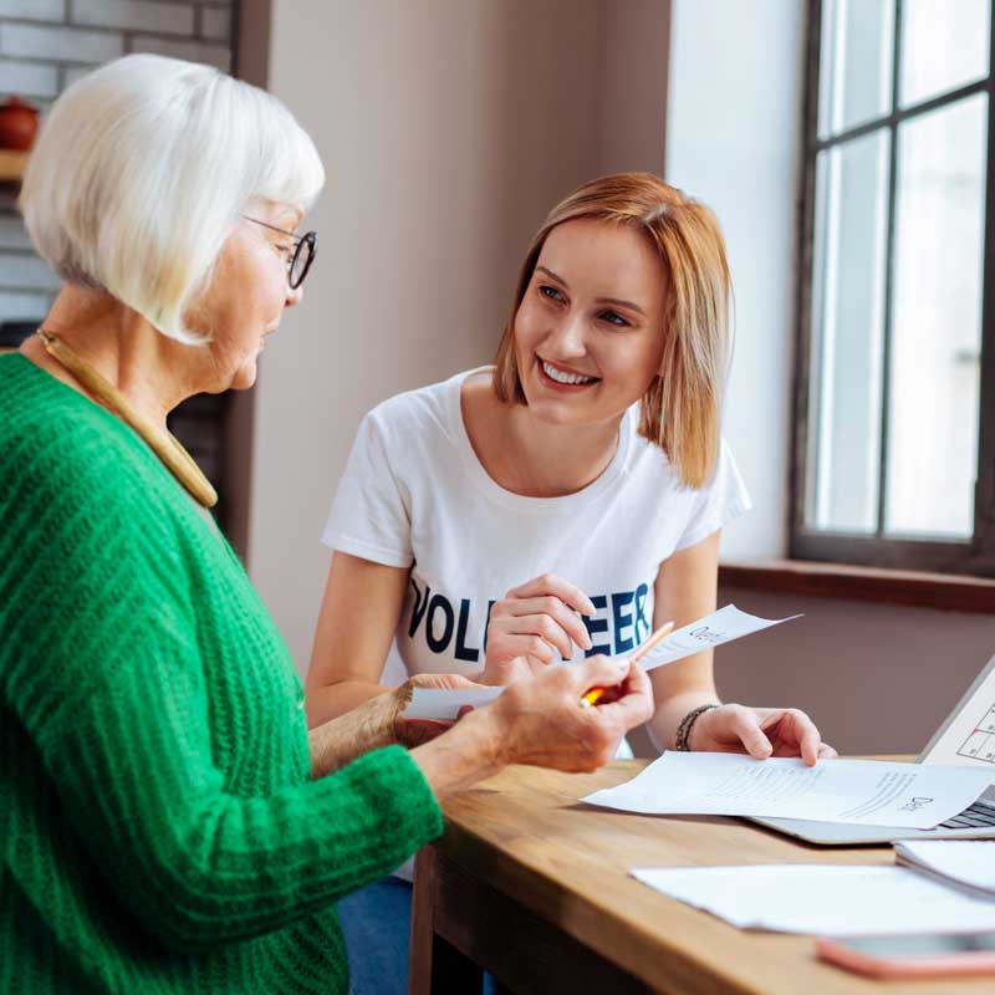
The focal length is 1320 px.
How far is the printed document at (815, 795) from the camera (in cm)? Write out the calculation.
Edge pixels: (617, 785), (972, 803)
Actual size ~ 31.5 cm
Size in the image = sqrt((972 - 617)**2 + (803 - 785)**2) = 355 px
Depth = focal length * actual size / size in the image = 1320 * 31.5 / 355 = 117.1 cm
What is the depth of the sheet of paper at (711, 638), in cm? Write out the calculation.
Edge pixels: (644, 670), (797, 614)
Actual size ~ 14.4 cm
Size in the image = sqrt((797 - 644)**2 + (670 - 614)**2) = 163 px
Depth = focal length * actual size / size in the image = 1320 * 14.4 / 163 = 116.6 cm
